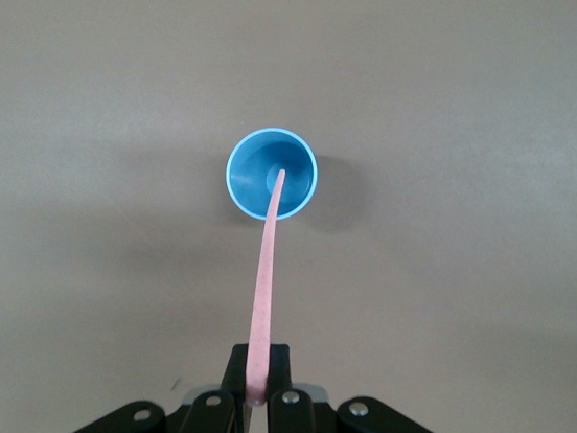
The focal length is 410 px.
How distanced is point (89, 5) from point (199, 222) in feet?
0.915

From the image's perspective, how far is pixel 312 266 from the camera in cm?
43.7

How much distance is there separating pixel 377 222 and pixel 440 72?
166 mm

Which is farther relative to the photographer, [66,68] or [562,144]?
[66,68]

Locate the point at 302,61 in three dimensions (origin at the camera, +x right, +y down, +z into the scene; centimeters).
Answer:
(1.5, -16.5, 43.1)

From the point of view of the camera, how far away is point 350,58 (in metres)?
0.425

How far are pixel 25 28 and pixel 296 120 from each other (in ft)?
1.115

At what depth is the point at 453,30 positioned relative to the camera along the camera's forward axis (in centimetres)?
41.0

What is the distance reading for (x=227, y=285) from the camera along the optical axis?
448 millimetres

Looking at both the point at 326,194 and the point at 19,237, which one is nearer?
the point at 326,194

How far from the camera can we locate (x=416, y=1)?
0.414 meters

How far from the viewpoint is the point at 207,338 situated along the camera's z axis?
17.88 inches

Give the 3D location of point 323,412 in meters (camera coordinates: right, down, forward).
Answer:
(0.010, 0.057, 0.117)

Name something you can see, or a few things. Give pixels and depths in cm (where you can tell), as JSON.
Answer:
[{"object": "chopstick", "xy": [263, 278]}, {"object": "blue cup", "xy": [272, 174], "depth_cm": 42.0}]

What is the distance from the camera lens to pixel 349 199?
1.409ft

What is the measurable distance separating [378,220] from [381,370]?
0.162 m

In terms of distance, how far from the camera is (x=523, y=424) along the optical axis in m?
0.413
